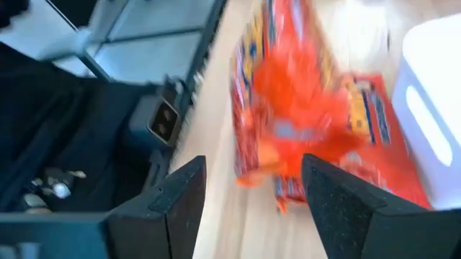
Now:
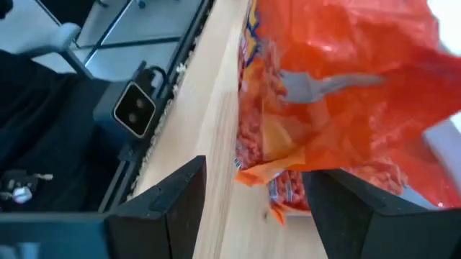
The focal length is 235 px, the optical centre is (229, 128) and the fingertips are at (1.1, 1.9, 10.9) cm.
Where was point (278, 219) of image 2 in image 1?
[282, 209]
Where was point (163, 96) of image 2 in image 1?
[184, 105]
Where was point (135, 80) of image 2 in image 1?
[163, 95]
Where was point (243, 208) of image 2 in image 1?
[258, 204]
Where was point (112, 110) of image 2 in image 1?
[147, 124]
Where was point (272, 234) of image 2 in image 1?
[285, 226]
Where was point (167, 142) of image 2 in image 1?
[191, 147]
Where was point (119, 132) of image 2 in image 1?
[151, 140]
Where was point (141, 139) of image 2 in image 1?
[169, 145]
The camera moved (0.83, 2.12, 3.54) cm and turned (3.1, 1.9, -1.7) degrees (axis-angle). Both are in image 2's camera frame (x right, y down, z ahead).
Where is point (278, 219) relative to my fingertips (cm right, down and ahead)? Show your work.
Same point in image 1: (282, 209)
Lens distortion: small
Corrected for the turn = (282, 209) rotated by (-3.1, -1.9, 1.7) degrees = (272, 224)
Disparity in x = 272 − 278 = -6 px, too small to triangulate
Depth ≈ 16.6 cm
Right of the camera = (x − centre x) × depth / focal length = (278 − 229) × 16.6 / 235 = 3.5 cm
Down from the camera = (y − centre y) × depth / focal length = (219 − 128) × 16.6 / 235 = 6.4 cm
Offset = (right, down, depth) − fingertips = (3.5, 6.4, 16.6) − (1.1, 1.9, 10.9) = (2.4, 4.5, 5.7) cm
Between the fingers? no
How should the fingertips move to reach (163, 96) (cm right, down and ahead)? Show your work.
Same point in image 1: (184, 105)
Lens distortion: small
Corrected for the turn = (184, 105) rotated by (-3.1, -1.9, 1.7) degrees = (177, 116)
Disparity in y = 116 − 96 = 20 px
Pixels from centre = 116 − 128 = -12 px
Depth = (focal length × move down − pixels from centre × move ahead) / disparity = (235 × 2.12 − (-12) × 3.54) / 20 = (498.2 − (-42.48)) / 20 = 540.68 / 20 = 27.0 cm
Right of the camera ≈ -7.7 cm
Down from the camera ≈ -3.8 cm
Offset = (right, down, depth) − fingertips = (-7.7, -3.8, 27.0) − (1.1, 1.9, 10.9) = (-8.8, -5.7, 16.1) cm
Between the fingers? no
